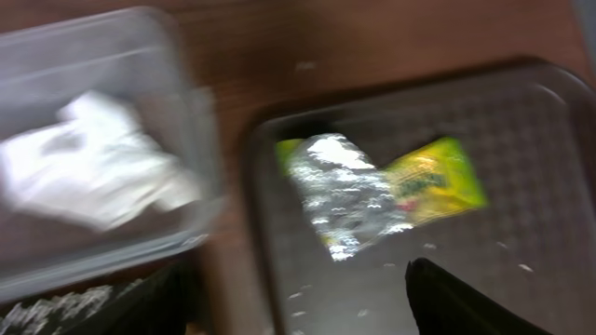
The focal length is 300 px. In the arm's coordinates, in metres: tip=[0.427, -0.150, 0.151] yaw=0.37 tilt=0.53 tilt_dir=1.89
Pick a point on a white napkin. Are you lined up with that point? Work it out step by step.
White napkin: pixel (89, 170)
Where the gripper would land: (293, 222)
Offset right in the picture ≈ -0.161 m
Offset up in the picture ≈ 0.041 m
Picture right, in the arm's axes = (cos(yaw), sin(yaw)) = (cos(0.37), sin(0.37)) = (0.932, 0.362)
Picture up, in the arm's axes = (-sin(yaw), cos(yaw)) = (-0.362, 0.932)
Move = offset right × picture right + offset up × picture up = -0.161 × (0.932, 0.362) + 0.041 × (-0.362, 0.932) = (-0.165, -0.020) m
Target = tip + move = (0.427, -0.150) + (-0.165, -0.020) = (0.262, -0.170) m
Length of the move = √((-0.165)² + (-0.020)²) = 0.166 m
Lined up (within 0.02 m)? 0.166 ≥ 0.02, so no
